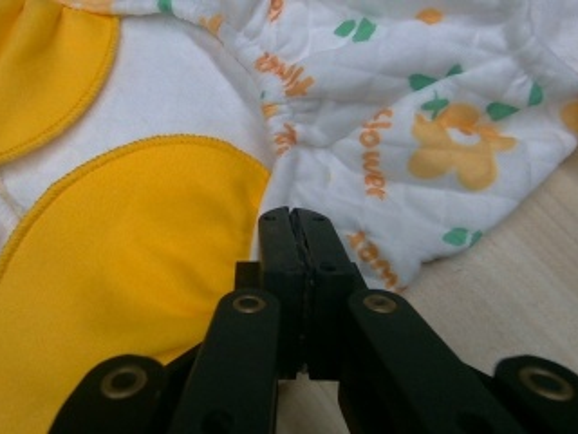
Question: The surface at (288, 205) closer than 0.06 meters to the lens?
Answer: No.

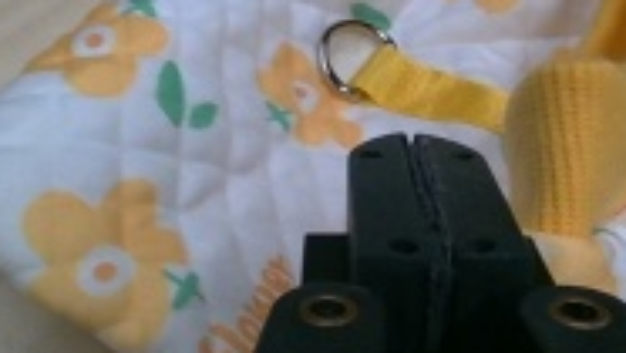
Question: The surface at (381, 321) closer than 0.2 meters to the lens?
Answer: Yes.

